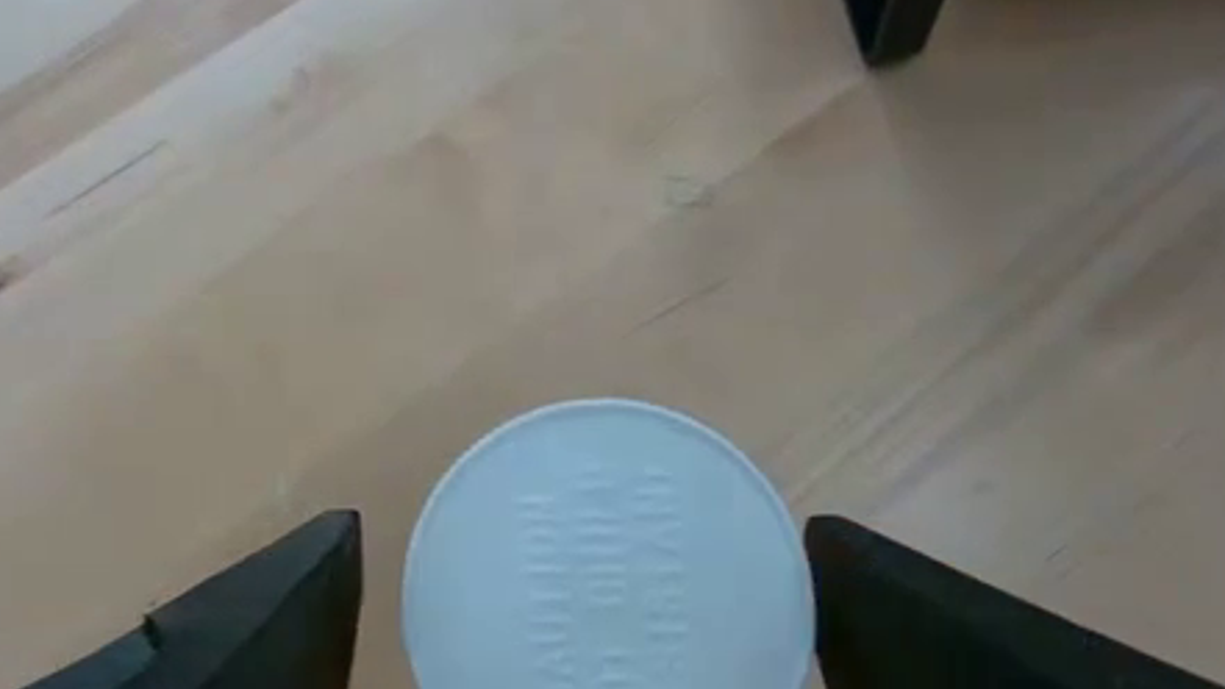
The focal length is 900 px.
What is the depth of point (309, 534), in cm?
9.7
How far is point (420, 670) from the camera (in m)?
0.10
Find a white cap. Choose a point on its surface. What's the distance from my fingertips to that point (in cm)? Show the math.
Where the fingertips would meet: pixel (600, 559), depth ≈ 11.0 cm
White cap: pixel (609, 601), depth ≈ 9.7 cm
Ahead = object depth - fingertip depth = 9.7 - 11.0 = -1.3 cm
Right of the fingertips ≈ 0.0 cm
Down from the fingertips ≈ 0.2 cm
Straight-line distance = √(ahead² + right² + down²) = √((-1.3)² + 0.0² + 0.2²) = 1.3 cm
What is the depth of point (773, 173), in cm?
18.2
